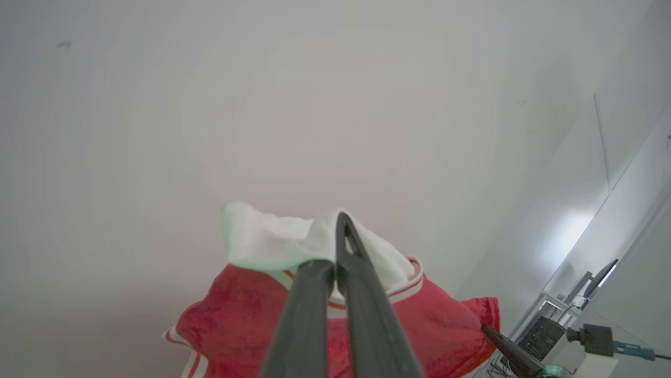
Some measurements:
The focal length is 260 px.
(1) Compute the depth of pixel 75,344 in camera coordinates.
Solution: About 25.5 centimetres
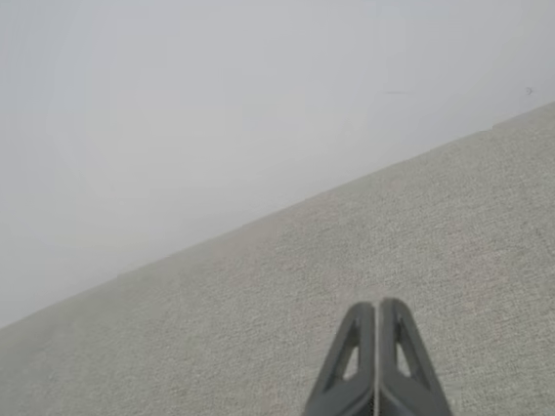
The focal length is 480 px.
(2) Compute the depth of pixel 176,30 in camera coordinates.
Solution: About 59.4 centimetres
